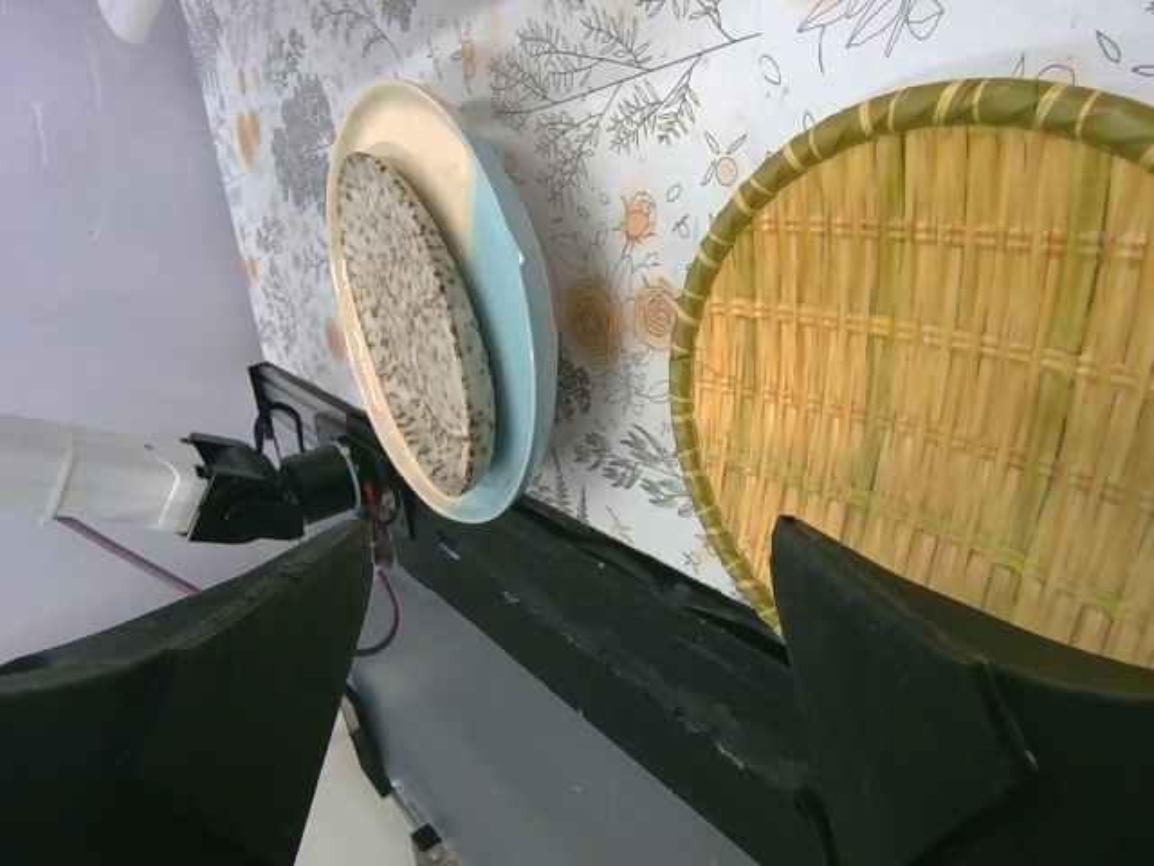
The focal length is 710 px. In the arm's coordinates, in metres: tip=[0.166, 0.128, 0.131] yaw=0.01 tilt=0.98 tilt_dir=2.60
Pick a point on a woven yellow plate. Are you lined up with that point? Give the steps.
Woven yellow plate: pixel (911, 361)
Where the gripper would land, going straight down: (867, 410)
Gap right in the picture ≈ 0.010 m
Gap up in the picture ≈ 0.018 m
Picture right, in the arm's axes = (cos(yaw), sin(yaw)) = (cos(0.01), sin(0.01)) = (1.000, 0.010)
Picture up, in the arm's axes = (-sin(yaw), cos(yaw)) = (-0.010, 1.000)
Move = gap right × picture right + gap up × picture up = 0.010 × (1.000, 0.010) + 0.018 × (-0.010, 1.000) = (0.010, 0.018) m
Target = tip + move = (0.166, 0.128) + (0.010, 0.018) = (0.176, 0.146) m
Distance to move = √(0.010² + 0.018²) = 0.021 m
Lined up (within 0.02 m)? 0.021 ≥ 0.02, so no
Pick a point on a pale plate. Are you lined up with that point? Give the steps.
Pale plate: pixel (393, 121)
Where the gripper would land, going straight down: (867, 410)
Gap right in the picture ≈ -0.222 m
Gap up in the picture ≈ 0.079 m
Picture right, in the arm's axes = (cos(yaw), sin(yaw)) = (cos(0.01), sin(0.01)) = (1.000, 0.010)
Picture up, in the arm's axes = (-sin(yaw), cos(yaw)) = (-0.010, 1.000)
Move = gap right × picture right + gap up × picture up = -0.222 × (1.000, 0.010) + 0.079 × (-0.010, 1.000) = (-0.223, 0.077) m
Target = tip + move = (0.166, 0.128) + (-0.223, 0.077) = (-0.057, 0.205) m
Distance to move = √((-0.223)² + 0.077²) = 0.236 m
Lined up (within 0.02 m)? 0.236 ≥ 0.02, so no
